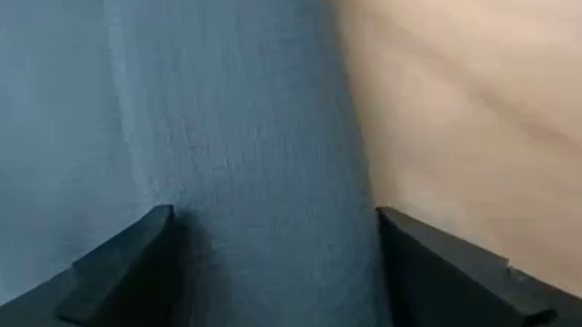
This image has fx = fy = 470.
the towel located at <271, 308> to the roll located at <249, 178> straight line (centimeters) = 3.1
the spot at <545, 248> to the spot at <349, 2> straight line (centimeters) = 8.2
the spot at <547, 177> to the spot at <426, 278> straight line (centimeters) = 4.3
the spot at <488, 316> to the spot at <530, 317> straight line (centimeters) = 0.9
the roll located at <249, 178> camera range (centimeters) = 11.6
